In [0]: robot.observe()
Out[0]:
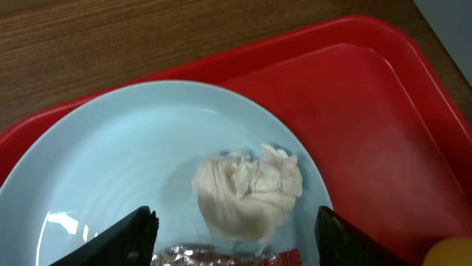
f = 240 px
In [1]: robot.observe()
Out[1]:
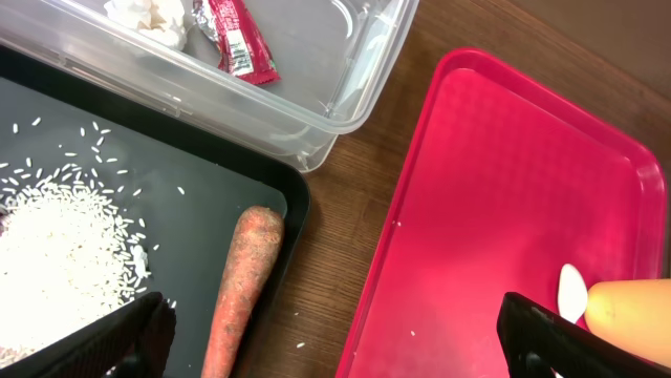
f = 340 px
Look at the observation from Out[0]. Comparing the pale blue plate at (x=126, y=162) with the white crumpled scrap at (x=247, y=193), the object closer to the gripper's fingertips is the white crumpled scrap.
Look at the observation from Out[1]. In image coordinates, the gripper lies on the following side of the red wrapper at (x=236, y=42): right.
